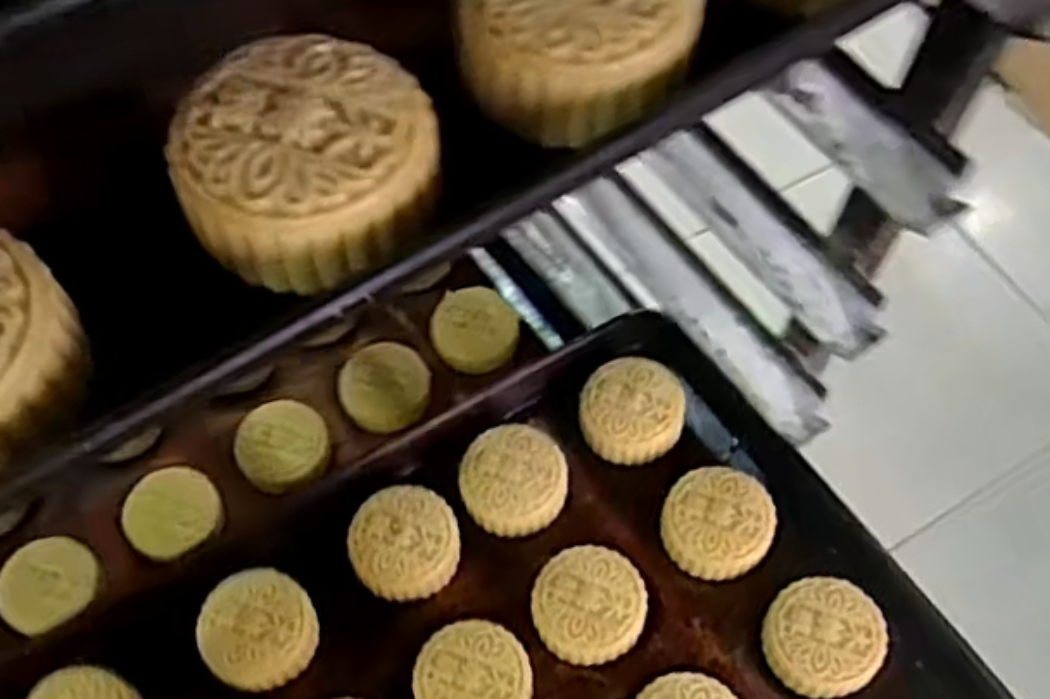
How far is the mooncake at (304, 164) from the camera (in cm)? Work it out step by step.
Edges: (166, 164), (442, 164)
True size ≈ 7.1 cm
Size in the image = 442 − 166 = 276 px
Focal length ≈ 990 px
Depth = focal length × true size ÷ size in the image = 990 × 7.1 ÷ 276 = 25.5 cm
